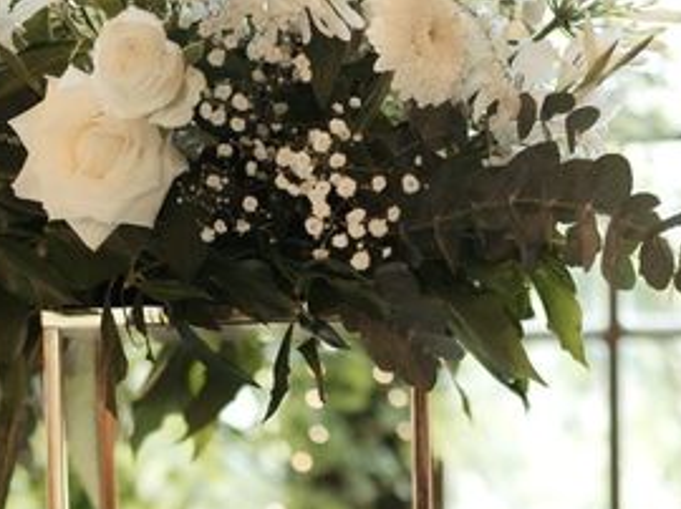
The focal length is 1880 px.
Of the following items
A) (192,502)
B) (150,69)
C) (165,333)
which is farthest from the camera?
(192,502)

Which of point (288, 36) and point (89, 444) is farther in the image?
point (89, 444)

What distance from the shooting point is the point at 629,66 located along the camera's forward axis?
1.58m

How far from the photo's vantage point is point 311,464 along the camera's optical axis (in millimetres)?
2535

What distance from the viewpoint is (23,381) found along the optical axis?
158 centimetres

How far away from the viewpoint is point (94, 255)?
1473 millimetres

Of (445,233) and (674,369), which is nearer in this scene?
(445,233)

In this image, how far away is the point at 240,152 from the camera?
1462 mm

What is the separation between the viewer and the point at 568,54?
5.05ft

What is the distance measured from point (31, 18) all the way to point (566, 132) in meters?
0.44

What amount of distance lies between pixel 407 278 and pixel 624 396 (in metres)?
1.27

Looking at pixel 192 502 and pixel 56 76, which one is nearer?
pixel 56 76

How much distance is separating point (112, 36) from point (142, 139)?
83mm

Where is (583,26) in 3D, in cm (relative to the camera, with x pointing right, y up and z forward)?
(20, 18, 154)

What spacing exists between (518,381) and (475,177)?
189 mm

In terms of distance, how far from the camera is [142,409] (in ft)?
5.80

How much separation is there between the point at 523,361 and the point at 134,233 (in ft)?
1.09

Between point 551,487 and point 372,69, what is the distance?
4.31 ft

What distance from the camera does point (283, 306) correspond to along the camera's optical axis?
1.47 m

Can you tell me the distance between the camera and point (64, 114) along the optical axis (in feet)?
4.51

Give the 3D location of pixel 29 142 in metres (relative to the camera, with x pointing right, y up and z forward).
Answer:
(-0.23, 0.08, 1.38)

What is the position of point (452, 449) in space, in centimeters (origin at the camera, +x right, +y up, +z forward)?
(16, -27, 266)

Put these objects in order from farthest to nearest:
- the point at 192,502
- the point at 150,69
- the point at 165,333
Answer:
1. the point at 192,502
2. the point at 165,333
3. the point at 150,69
